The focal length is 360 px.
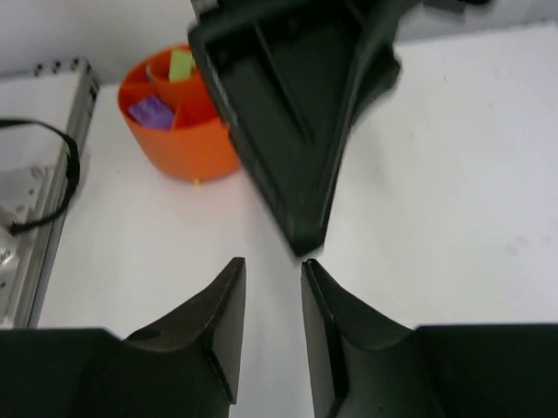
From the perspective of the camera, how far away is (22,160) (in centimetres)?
46.0

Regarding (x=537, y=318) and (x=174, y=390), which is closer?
(x=174, y=390)

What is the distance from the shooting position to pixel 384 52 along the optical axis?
0.629 ft

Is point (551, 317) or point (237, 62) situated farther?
point (551, 317)

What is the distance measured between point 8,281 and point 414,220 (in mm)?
415

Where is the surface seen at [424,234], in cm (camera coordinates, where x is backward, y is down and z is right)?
(-36.3, 2.6, 14.6)

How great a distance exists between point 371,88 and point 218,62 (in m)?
0.088

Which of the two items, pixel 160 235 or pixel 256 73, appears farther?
pixel 160 235

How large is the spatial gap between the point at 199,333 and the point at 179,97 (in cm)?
32.7

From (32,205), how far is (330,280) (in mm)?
419

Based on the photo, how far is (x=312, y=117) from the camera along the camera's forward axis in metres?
0.134

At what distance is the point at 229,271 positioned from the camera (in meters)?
0.132

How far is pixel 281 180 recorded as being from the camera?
0.127 meters

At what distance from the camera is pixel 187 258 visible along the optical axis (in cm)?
37.0

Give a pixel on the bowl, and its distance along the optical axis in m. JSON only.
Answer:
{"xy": [195, 149], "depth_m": 0.364}

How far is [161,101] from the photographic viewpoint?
377 millimetres

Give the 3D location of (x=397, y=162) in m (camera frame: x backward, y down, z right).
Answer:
(-0.419, -0.054, 0.137)

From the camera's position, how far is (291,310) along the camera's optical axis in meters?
0.330
